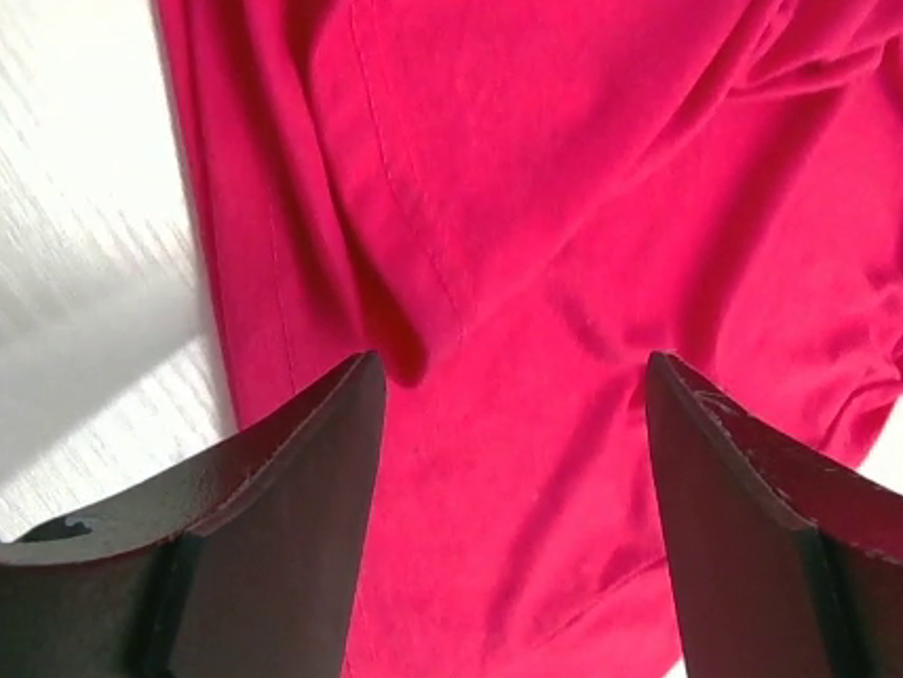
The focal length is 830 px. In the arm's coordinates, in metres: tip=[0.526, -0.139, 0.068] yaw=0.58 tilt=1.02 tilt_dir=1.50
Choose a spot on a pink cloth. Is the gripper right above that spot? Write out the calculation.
Pink cloth: pixel (583, 64)
Where the gripper would land: (421, 348)
Gap right in the picture ≈ 0.061 m
Gap up in the picture ≈ 0.062 m
Picture right, in the arm's axes = (cos(yaw), sin(yaw)) = (cos(0.58), sin(0.58)) = (0.836, 0.548)
Picture up, in the arm's axes = (-sin(yaw), cos(yaw)) = (-0.548, 0.836)
Move = gap right * picture right + gap up * picture up = 0.061 * (0.836, 0.548) + 0.062 * (-0.548, 0.836) = (0.017, 0.085) m
Target = tip + move = (0.526, -0.139) + (0.017, 0.085) = (0.543, -0.054) m
Length of the move = sqrt(0.017^2 + 0.085^2) = 0.087 m
Lined up (within 0.02 m)? 0.087 >= 0.02, so no
